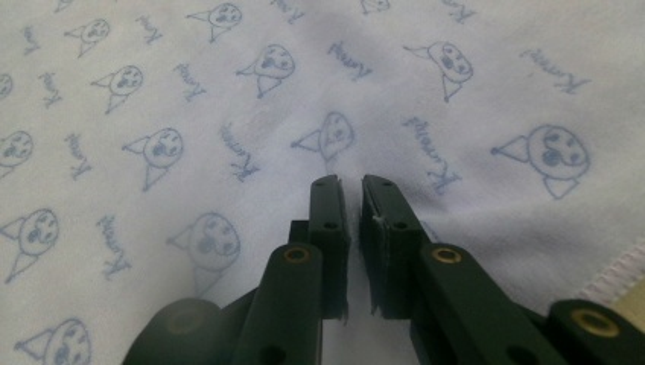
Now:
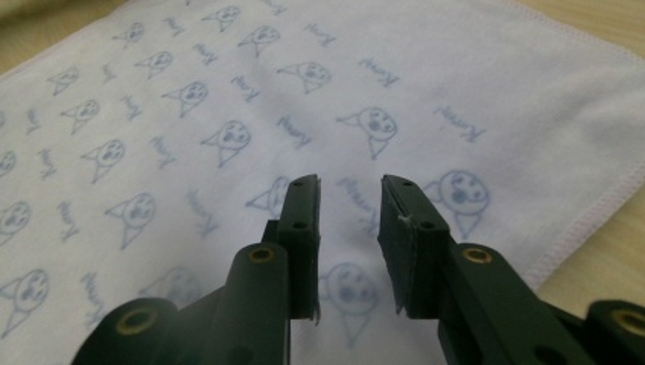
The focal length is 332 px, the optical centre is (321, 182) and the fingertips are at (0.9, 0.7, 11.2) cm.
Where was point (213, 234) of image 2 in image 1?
[253, 178]
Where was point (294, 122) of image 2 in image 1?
[349, 49]
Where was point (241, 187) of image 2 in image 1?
[285, 125]
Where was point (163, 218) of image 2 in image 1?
[192, 156]
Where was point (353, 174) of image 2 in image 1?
[424, 114]
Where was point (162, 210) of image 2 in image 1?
[191, 148]
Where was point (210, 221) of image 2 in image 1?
[249, 162]
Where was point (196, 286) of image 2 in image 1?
[234, 237]
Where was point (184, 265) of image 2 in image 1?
[218, 211]
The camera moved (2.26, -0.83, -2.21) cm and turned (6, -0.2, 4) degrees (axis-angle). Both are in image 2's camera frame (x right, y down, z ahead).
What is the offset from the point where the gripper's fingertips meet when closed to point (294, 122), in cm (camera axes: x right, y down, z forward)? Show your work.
Match in image 1: (349, 49)
Lens distortion: small
Corrected for the turn = (349, 49) rotated by (-6, 0.2, -4) degrees = (341, 86)
Disparity in x = 341 − 294 = 47 px
Pixels from centre = 341 − 321 = 20 px
Depth = (focal length × move right − pixels from centre × move ahead) / disparity = (332 × 2.26 − 20 × (-2.21)) / 47 = (750.32 − (-44.2)) / 47 = 794.52 / 47 = 16.9 cm
Right of the camera = (x − centre x) × depth / focal length = (294 − 321) × 16.9 / 332 = -1.4 cm
Down from the camera = (y − centre y) × depth / focal length = (122 − 182) × 16.9 / 332 = -3.1 cm
Offset = (right, down, depth) − fingertips = (-1.4, -3.1, 16.9) − (0.9, 0.7, 11.2) = (-2.3, -3.8, 5.7) cm
Would the fingertips close on that exact spot? no
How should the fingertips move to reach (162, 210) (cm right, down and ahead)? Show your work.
Match in image 1: (191, 148)
Lens distortion: small
Corrected for the turn = (191, 148) rotated by (-6, 0.2, -4) degrees = (192, 192)
Disparity in x = 192 − 162 = 30 px
Pixels from centre = 192 − 321 = -129 px
Depth = (focal length × move right − pixels from centre × move ahead) / disparity = (332 × 2.26 − (-129) × (-2.21)) / 30 = (750.32 − 285.09) / 30 = 465.23 / 30 = 15.5 cm
Right of the camera = (x − centre x) × depth / focal length = (162 − 321) × 15.5 / 332 = -7.4 cm
Down from the camera = (y − centre y) × depth / focal length = (210 − 182) × 15.5 / 332 = 1.3 cm
Offset = (right, down, depth) − fingertips = (-7.4, 1.3, 15.5) − (0.9, 0.7, 11.2) = (-8.3, 0.6, 4.3) cm
Would the fingertips close on that exact spot? no
